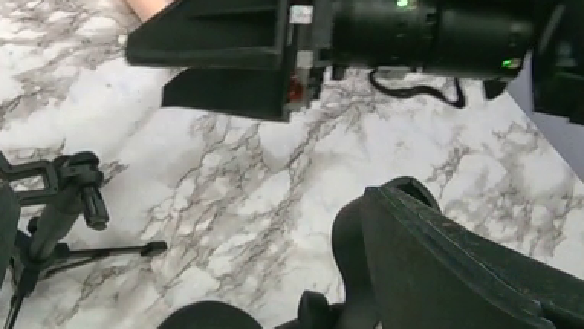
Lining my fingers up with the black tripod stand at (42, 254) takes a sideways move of 10.1 cm to the left.
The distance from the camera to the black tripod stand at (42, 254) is 36.6 cm.
